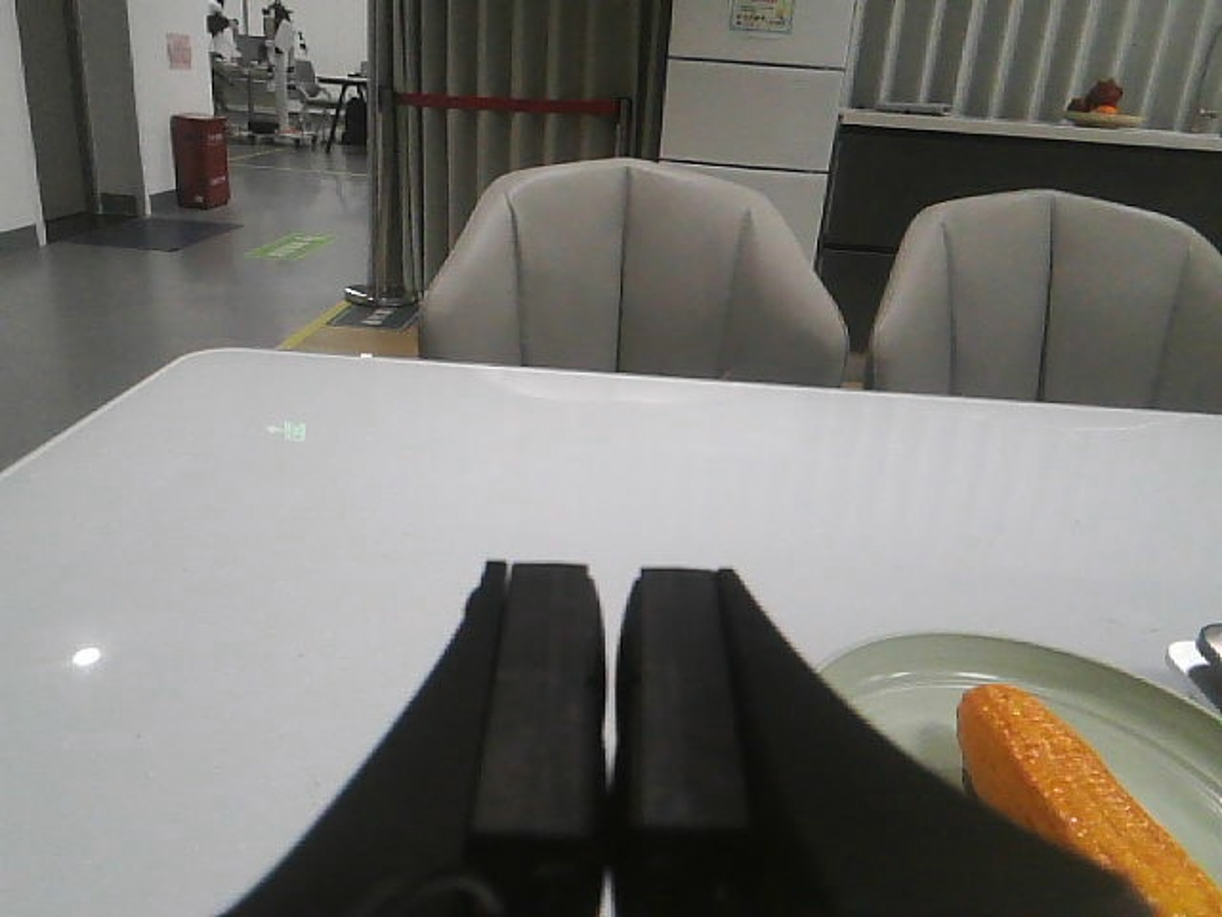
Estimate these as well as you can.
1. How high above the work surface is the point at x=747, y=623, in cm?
21.2
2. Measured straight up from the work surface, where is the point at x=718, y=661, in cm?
20.9
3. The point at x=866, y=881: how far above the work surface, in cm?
21.8
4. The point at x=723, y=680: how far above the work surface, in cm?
21.0
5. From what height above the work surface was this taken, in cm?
26.8
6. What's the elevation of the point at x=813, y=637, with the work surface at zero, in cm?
0.0
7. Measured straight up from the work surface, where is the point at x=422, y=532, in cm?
0.0
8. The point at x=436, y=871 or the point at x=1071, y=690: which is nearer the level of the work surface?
point at x=1071, y=690
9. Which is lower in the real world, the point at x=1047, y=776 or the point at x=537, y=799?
point at x=1047, y=776
